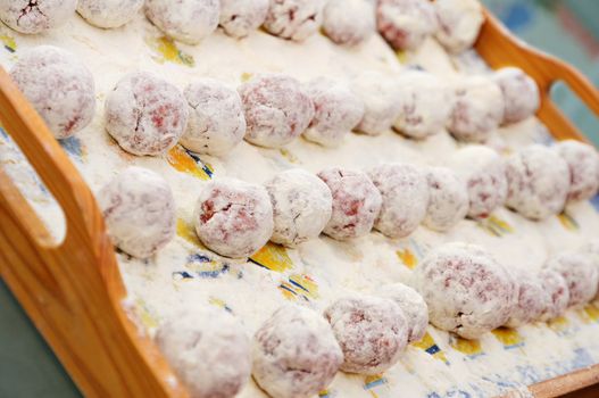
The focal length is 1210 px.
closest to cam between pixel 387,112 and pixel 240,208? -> Pixel 240,208
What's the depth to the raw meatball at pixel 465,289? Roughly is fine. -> 20 in
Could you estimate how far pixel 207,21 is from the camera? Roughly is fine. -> 22 in
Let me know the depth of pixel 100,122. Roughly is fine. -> 19 in
